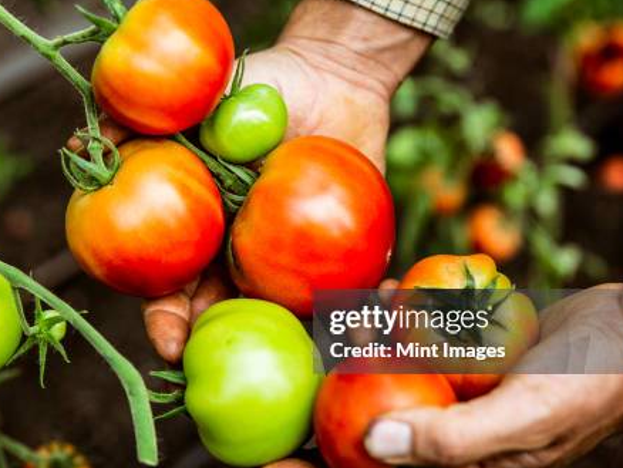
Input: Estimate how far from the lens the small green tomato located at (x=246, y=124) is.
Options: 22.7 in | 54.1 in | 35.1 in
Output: 22.7 in
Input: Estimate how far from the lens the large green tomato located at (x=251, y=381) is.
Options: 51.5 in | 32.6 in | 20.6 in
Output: 20.6 in
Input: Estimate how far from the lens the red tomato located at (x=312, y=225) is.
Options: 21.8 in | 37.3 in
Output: 21.8 in
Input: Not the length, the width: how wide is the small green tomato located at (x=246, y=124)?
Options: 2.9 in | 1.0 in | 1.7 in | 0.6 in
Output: 1.7 in
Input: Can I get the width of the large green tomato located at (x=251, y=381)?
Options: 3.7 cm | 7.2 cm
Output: 7.2 cm
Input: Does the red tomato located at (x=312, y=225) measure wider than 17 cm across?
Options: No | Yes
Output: No
